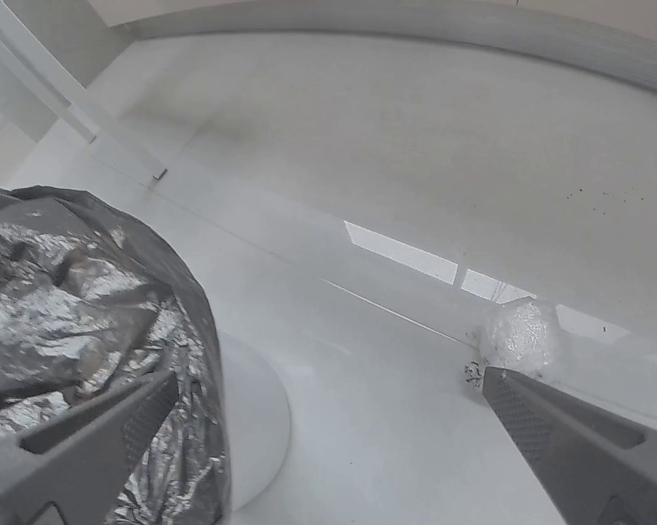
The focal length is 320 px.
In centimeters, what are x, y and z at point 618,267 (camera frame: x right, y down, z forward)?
(30.0, 1.5, 27.0)

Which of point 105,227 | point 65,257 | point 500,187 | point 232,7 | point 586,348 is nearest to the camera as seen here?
point 65,257

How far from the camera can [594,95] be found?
1.122ft

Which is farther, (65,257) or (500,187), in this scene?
(500,187)

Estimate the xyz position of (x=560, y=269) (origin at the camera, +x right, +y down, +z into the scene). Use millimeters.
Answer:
(236, 13, 290)

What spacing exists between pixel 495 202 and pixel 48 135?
1.25 meters

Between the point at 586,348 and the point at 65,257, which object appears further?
the point at 586,348

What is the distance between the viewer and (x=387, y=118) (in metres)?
0.42

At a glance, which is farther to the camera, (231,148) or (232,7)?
(232,7)

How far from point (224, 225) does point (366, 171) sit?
206 mm

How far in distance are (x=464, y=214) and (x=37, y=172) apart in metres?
1.10

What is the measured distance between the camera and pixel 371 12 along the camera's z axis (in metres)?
0.47

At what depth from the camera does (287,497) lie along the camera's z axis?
0.933 ft

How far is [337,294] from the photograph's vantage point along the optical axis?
13.80 inches

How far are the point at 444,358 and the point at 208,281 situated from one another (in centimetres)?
29.2

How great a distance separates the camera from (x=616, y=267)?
270mm

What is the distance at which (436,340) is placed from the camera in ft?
1.00

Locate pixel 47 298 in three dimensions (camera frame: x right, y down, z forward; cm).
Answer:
(-11.0, 1.8, 10.3)

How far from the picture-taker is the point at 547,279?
0.955 feet

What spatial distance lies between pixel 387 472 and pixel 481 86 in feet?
1.61

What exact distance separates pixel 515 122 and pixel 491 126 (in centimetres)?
3.4

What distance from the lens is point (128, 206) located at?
20.27 inches

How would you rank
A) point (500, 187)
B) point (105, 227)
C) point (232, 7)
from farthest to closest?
point (232, 7), point (500, 187), point (105, 227)
